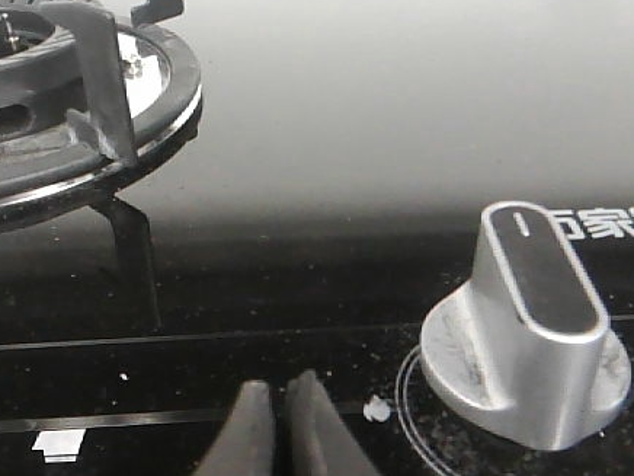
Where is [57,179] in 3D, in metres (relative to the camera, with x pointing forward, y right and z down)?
(0.269, -0.099, -0.022)

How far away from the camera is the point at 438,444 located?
170 mm

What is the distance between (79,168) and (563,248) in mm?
186

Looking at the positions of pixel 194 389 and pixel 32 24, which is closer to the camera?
pixel 194 389

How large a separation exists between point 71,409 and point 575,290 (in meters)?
0.125

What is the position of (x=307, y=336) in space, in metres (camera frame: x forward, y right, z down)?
(0.205, -0.003, 0.028)

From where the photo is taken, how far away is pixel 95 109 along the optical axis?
0.269 meters

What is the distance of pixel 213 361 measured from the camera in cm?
19.7

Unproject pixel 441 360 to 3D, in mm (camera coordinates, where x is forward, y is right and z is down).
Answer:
(169, 29, 28)

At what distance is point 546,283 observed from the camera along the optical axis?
0.501 feet

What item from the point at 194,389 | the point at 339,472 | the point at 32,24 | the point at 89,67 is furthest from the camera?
the point at 32,24

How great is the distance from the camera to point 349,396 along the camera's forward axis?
183 mm

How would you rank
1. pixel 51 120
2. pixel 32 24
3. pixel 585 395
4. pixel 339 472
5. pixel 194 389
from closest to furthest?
pixel 339 472, pixel 585 395, pixel 194 389, pixel 51 120, pixel 32 24

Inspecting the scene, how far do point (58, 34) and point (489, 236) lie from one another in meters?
0.237

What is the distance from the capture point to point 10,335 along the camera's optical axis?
0.207m

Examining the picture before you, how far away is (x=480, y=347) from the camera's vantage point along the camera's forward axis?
16.5cm

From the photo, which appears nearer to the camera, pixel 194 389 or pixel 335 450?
pixel 335 450

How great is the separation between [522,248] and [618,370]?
0.112ft

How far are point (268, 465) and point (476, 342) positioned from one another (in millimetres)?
90

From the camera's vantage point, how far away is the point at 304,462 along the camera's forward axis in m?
0.086

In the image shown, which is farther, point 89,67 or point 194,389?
point 89,67

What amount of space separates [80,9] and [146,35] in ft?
0.507

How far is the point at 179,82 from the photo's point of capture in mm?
345
